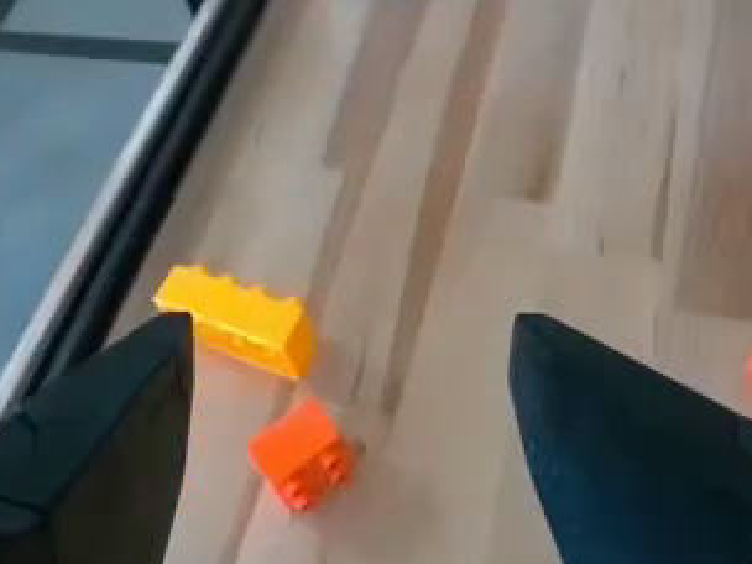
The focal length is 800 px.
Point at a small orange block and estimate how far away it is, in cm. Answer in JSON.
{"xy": [300, 456], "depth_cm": 28.8}
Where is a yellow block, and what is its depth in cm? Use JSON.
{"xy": [233, 317], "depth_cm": 32.8}
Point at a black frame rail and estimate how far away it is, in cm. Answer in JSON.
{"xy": [124, 233], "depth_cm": 39.0}
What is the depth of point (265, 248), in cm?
38.3
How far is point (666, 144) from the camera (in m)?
0.363
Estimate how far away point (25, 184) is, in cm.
171.8
